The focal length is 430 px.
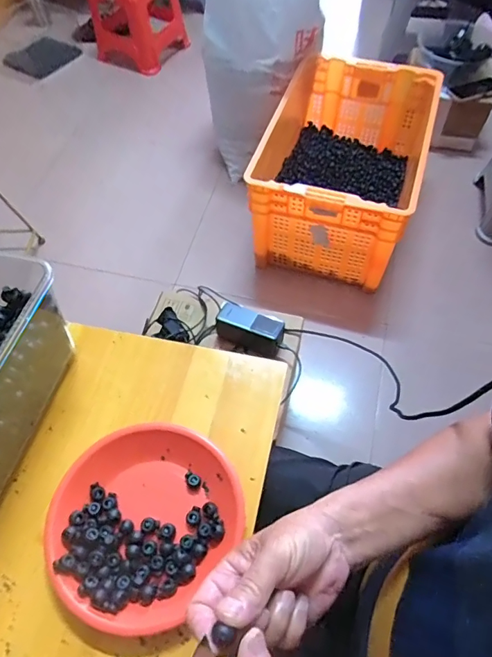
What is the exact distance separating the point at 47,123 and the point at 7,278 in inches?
32.30

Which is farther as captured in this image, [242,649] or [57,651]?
[57,651]

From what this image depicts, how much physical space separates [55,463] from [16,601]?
0.137 metres

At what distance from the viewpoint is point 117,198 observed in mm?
1689

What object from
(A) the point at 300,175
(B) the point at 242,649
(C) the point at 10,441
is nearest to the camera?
(B) the point at 242,649

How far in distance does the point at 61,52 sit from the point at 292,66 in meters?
1.200

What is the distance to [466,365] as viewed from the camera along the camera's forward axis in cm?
113.8

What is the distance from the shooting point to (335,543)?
1.083 ft

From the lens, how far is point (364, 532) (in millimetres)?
342

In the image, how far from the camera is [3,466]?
444 mm

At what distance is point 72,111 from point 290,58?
0.979 meters

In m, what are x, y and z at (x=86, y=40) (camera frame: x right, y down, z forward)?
(-0.665, -1.197, 1.909)

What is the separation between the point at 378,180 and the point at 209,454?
1156 millimetres

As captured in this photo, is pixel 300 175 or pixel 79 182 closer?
pixel 300 175

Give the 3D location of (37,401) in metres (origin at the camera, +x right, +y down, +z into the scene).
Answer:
(-0.233, 0.083, 0.487)

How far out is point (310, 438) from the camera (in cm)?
100.6

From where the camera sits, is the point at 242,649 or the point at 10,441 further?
the point at 10,441

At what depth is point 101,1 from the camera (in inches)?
71.15

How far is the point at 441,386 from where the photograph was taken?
3.706ft

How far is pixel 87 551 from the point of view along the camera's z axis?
0.419 metres

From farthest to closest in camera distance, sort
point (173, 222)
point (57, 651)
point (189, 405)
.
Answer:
point (173, 222), point (189, 405), point (57, 651)

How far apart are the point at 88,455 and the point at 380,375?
72.5 centimetres

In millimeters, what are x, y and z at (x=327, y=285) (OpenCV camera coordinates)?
(232, -119, 1245)
